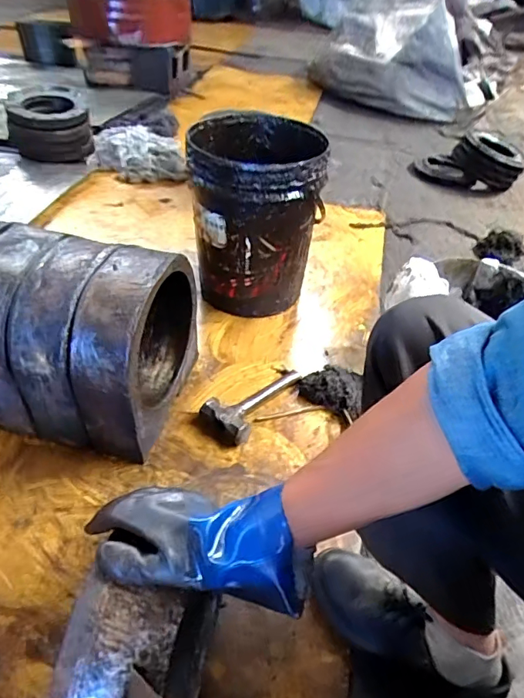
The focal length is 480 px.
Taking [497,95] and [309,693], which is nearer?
[309,693]

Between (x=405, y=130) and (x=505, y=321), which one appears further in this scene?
(x=405, y=130)

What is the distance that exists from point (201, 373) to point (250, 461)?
0.242 metres

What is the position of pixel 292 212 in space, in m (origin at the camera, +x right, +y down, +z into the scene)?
(0.062, -0.278, 0.967)

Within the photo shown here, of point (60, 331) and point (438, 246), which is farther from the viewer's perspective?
point (438, 246)

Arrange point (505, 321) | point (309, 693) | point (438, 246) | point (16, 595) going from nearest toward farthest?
point (505, 321), point (309, 693), point (16, 595), point (438, 246)

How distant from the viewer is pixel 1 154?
1.625 metres

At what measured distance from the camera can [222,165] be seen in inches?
34.75

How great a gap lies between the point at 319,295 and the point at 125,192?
0.816 m

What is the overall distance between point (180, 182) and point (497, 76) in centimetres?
175.6

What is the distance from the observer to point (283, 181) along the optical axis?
0.905 meters

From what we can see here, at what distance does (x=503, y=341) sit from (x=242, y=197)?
2.304ft

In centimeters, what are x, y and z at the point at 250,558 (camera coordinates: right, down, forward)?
(-1.0, 18.3, 41.6)

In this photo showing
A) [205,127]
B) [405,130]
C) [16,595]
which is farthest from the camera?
[405,130]

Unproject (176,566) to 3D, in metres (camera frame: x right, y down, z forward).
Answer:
(-0.077, 0.195, 0.427)

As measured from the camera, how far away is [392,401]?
382 millimetres

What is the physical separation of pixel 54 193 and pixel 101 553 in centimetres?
142.1

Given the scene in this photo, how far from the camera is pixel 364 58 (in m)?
2.371

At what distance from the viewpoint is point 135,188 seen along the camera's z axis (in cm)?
163.1

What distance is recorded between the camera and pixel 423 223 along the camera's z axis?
1.558m

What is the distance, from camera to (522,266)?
139.0cm

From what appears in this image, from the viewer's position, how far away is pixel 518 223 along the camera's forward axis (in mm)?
1584

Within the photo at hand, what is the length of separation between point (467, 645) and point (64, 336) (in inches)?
25.39
